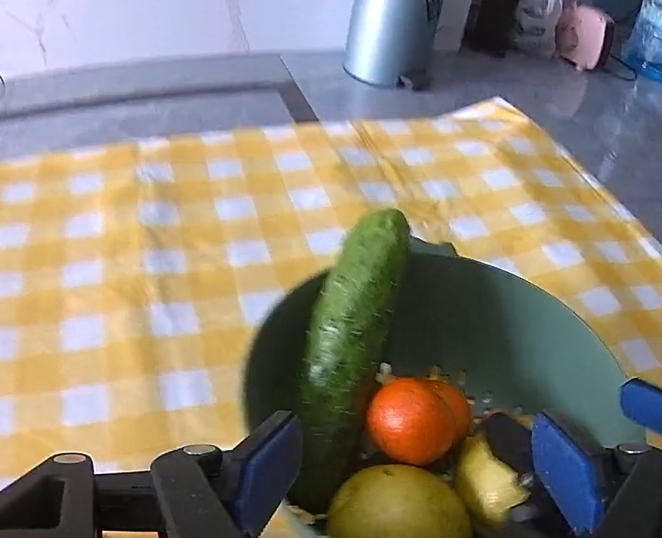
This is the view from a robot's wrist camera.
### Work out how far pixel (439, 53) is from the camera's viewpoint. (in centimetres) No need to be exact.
188 centimetres

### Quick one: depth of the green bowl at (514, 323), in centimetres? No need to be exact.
34 centimetres

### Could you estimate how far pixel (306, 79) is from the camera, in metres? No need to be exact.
1.60 metres

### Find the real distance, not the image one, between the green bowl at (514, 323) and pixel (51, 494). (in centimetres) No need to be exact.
30 centimetres

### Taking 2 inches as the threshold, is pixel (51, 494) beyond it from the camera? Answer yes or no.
yes

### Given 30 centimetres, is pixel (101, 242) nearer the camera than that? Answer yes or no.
no

